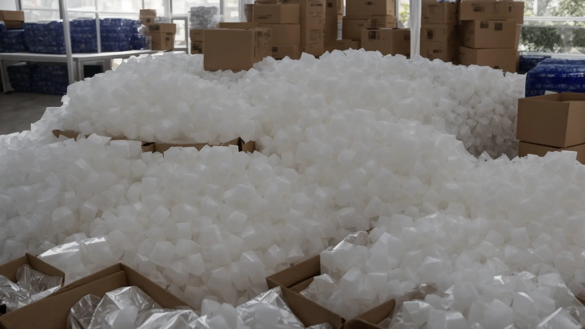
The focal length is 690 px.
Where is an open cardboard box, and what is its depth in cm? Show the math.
Location: (302, 281)
Edges: (272, 274), (381, 321)
Size in the image = sqrt((381 - 272)^2 + (321 - 274)^2) = 119 px
Physical size: about 40.0 cm
Depth = focal length * physical size / size in the image = 690 * 40.0 / 119 = 231.9 cm
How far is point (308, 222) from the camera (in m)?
2.521
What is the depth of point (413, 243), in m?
2.382
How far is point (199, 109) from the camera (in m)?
2.795
